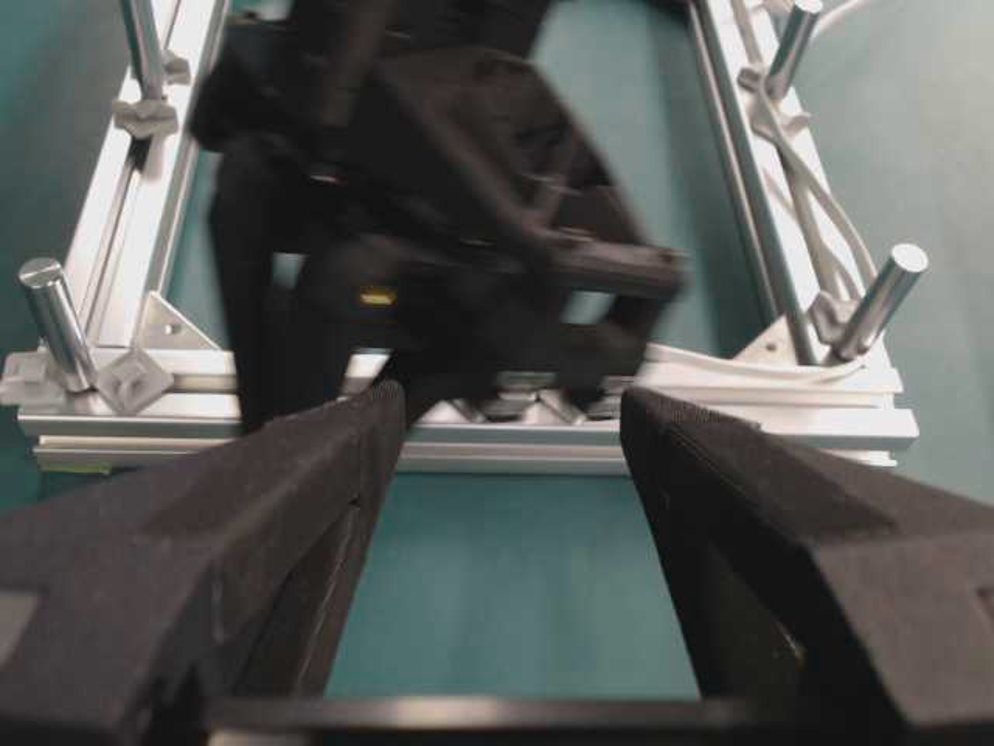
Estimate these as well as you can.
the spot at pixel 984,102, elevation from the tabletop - 0 centimetres
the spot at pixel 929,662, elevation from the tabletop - 25 centimetres
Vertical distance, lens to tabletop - 30 centimetres
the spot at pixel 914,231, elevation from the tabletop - 0 centimetres
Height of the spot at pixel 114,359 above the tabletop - 3 centimetres
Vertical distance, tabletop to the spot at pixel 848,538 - 24 centimetres
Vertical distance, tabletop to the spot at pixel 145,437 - 2 centimetres
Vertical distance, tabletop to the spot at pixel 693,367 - 3 centimetres
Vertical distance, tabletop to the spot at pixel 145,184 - 2 centimetres
